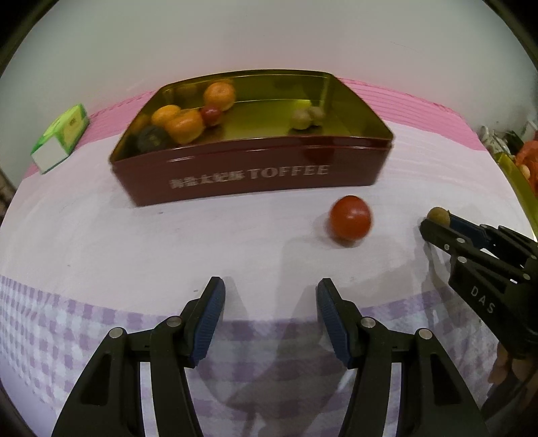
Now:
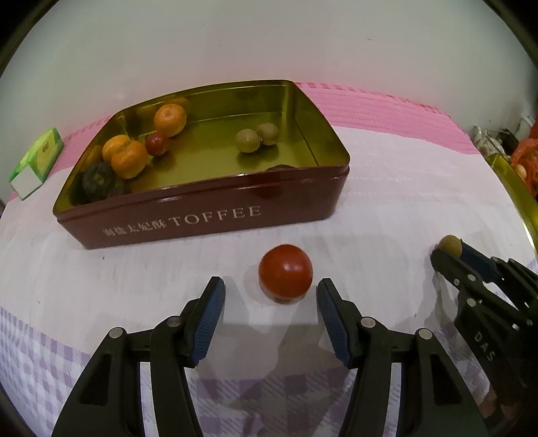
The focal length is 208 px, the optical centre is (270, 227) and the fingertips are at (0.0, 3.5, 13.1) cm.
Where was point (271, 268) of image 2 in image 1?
[342, 212]
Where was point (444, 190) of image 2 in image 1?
[459, 176]
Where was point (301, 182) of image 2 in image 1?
[352, 148]
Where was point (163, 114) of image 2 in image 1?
[214, 90]
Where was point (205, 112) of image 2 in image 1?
[250, 94]
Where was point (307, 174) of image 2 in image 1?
[357, 142]
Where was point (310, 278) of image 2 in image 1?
[370, 224]
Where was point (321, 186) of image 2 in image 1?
[370, 155]
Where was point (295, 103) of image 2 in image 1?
[334, 93]
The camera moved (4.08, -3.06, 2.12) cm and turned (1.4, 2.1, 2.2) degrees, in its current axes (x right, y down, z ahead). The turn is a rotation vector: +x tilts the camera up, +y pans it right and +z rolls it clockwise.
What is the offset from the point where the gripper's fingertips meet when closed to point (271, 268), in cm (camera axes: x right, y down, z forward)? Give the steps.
Same point in image 1: (342, 212)
Lens distortion: small
Without the rotation = (342, 212) rotated by (-1.4, -2.1, -2.2) degrees = (333, 215)
Parallax in x = 333 - 271 = 62 px
Pixels from centre = 333 - 270 = 63 px
Depth = (focal length * move right - pixels from centre * move ahead) / parallax = (208 * 4.08 - 63 * 2.12) / 62 = (848.64 - 133.56) / 62 = 715.08 / 62 = 11.5 cm
Right of the camera = (x - centre x) * depth / focal length = (271 - 270) * 11.5 / 208 = 0.1 cm
Down from the camera = (y - centre y) * depth / focal length = (268 - 227) * 11.5 / 208 = 2.3 cm
Offset = (right, down, depth) - fingertips = (0.1, 2.3, 11.5) - (0.0, 3.5, 13.1) = (0.1, -1.2, -1.6) cm
Between the fingers? maybe
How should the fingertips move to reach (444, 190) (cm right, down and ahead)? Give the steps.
Same point in image 1: (459, 176)
Lens distortion: too large to triangulate
Estimated depth ~ 18.2 cm
Right of the camera ~ 21.0 cm
Down from the camera ~ -4.5 cm
Offset = (right, down, depth) - fingertips = (21.0, -4.5, 18.2) - (0.0, 3.5, 13.1) = (21.0, -8.0, 5.1) cm
Between the fingers? no
